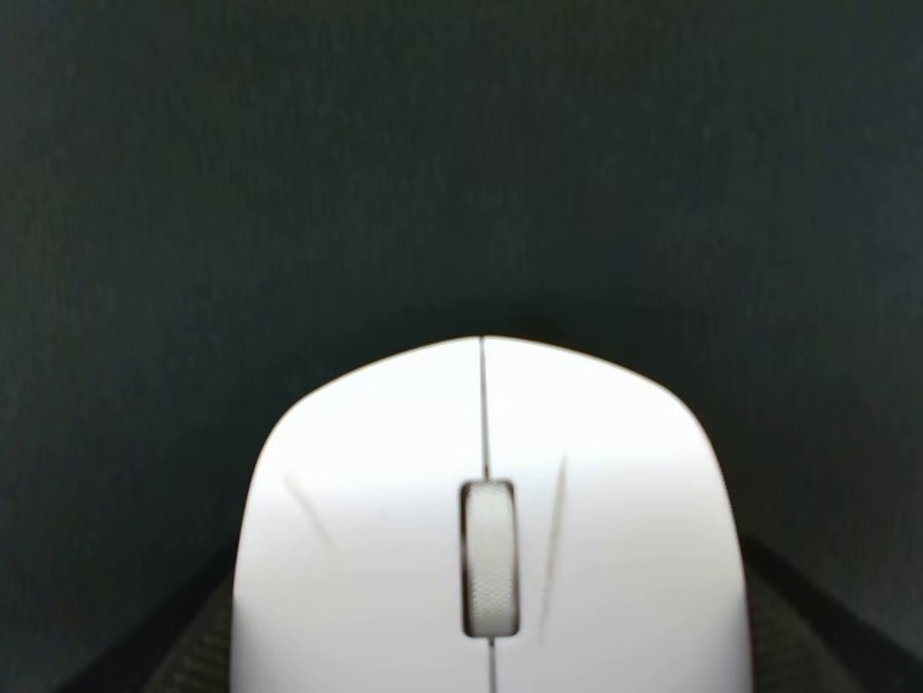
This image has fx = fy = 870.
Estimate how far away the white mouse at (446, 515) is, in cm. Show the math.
True size ≈ 5.4 cm
Endpoints: (245, 515), (731, 515)
Size in pixels = 731 - 245 = 486 px
Distance from the camera = focal length · true size / size in pixels = 870 · 5.4 / 486 = 9.7 cm
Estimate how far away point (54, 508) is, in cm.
11.3
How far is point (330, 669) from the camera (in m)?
0.093
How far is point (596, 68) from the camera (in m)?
0.107
